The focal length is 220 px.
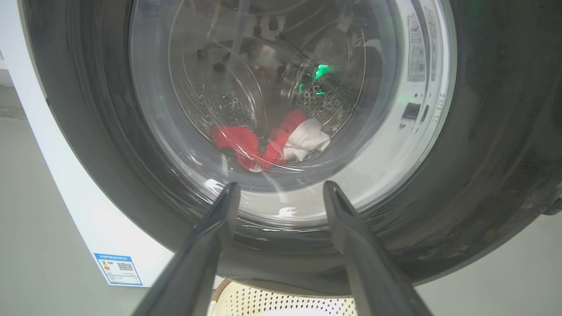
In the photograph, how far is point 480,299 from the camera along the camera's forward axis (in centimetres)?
52.0

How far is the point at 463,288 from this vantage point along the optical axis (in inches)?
21.48

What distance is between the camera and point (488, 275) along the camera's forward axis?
58.2 centimetres

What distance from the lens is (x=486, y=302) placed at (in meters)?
0.514

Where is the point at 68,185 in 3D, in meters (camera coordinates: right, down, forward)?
(-0.311, 0.048, 0.298)

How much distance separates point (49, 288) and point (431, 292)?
0.899 meters

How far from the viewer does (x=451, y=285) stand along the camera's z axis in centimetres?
55.0

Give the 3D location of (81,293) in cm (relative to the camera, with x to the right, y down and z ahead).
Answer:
(-42.7, 30.0, 42.7)

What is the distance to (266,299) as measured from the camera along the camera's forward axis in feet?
1.388

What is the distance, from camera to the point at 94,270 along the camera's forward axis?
0.468 m

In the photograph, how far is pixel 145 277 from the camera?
0.420 m

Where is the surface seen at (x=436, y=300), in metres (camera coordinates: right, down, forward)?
(0.386, 0.367, 0.510)

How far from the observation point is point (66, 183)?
0.296m
